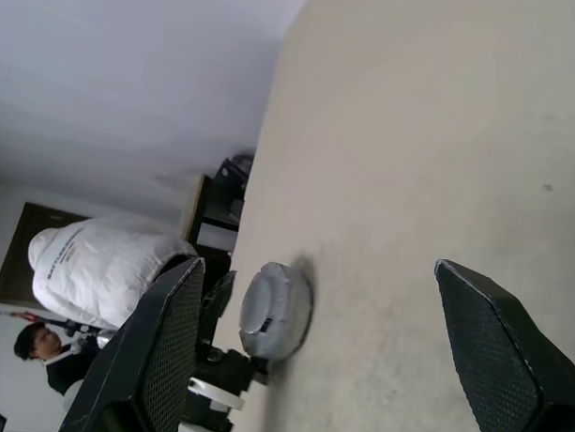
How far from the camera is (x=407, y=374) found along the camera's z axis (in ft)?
0.657

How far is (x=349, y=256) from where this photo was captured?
0.965 ft

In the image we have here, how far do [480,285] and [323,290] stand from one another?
9.56 inches

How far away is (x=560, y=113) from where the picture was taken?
6.29 inches

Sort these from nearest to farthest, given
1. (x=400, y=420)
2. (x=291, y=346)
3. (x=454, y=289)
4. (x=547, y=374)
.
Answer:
(x=547, y=374) → (x=454, y=289) → (x=400, y=420) → (x=291, y=346)

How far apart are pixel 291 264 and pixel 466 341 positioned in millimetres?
328

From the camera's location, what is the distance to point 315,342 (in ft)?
1.022

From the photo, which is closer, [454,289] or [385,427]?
[454,289]

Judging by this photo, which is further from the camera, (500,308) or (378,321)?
(378,321)

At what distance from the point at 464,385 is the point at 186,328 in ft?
0.221

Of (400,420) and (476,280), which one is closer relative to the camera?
(476,280)

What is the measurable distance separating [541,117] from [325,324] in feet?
0.681

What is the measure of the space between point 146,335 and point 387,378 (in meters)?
0.182

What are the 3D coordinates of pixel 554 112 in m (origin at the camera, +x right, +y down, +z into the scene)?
(0.115, -0.045, 0.162)

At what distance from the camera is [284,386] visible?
347 millimetres

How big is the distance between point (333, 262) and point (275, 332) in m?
0.077

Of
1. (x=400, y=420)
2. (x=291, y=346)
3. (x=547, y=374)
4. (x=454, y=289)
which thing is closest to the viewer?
(x=547, y=374)

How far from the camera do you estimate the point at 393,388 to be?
20.8 centimetres

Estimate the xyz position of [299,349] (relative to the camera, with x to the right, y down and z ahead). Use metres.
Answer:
(0.011, 0.122, 0.339)

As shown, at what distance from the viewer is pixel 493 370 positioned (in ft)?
0.251

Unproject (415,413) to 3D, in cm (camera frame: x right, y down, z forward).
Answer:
(6.4, 9.9, 18.8)

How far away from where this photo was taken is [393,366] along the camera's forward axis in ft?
0.696

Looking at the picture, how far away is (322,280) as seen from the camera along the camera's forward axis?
0.330 meters
